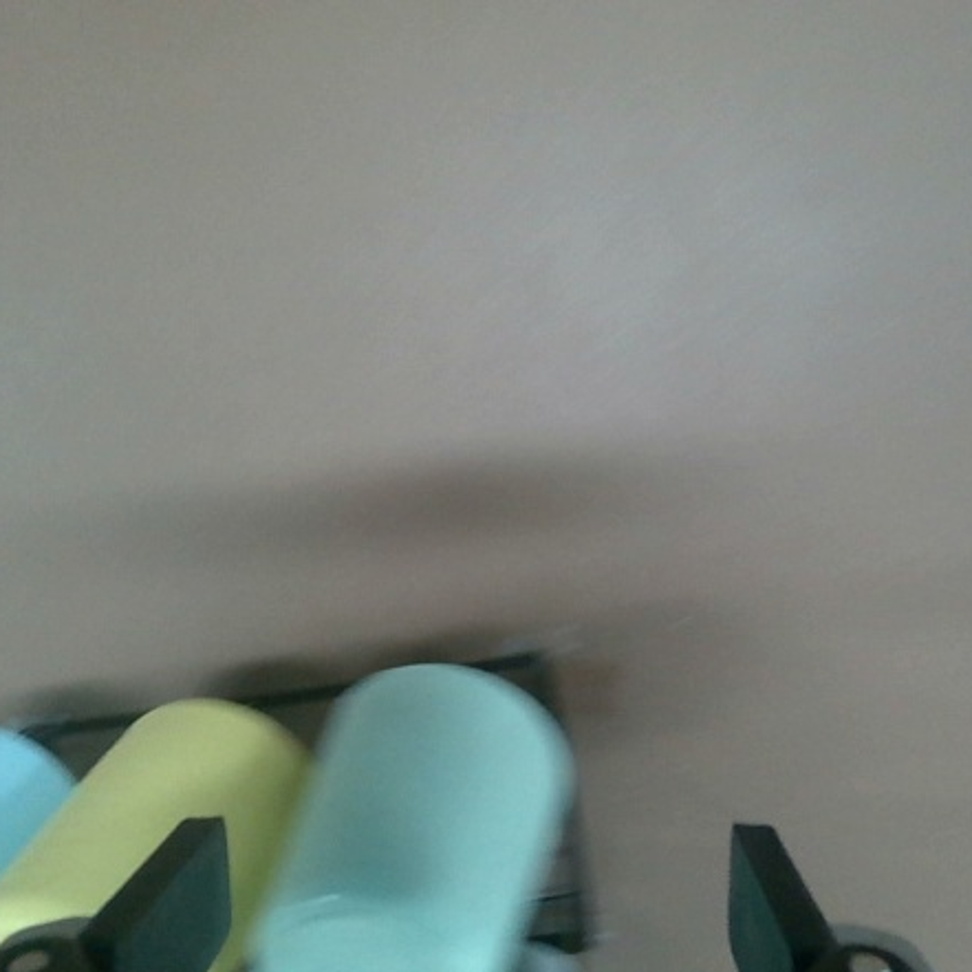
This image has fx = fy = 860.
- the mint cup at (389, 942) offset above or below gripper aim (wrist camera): Down: 0.036 m
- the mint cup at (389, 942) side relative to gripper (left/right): Left
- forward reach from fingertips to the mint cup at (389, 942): 0.024 m
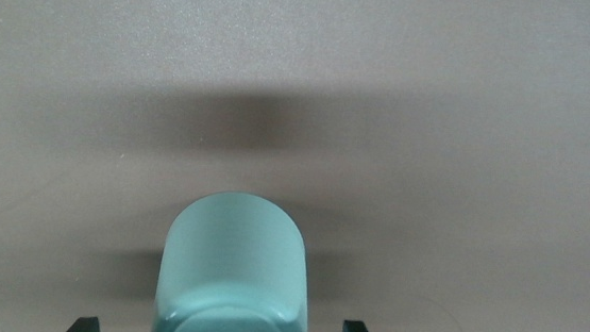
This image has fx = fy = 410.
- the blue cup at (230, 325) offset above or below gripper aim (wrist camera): Up: 0.013 m
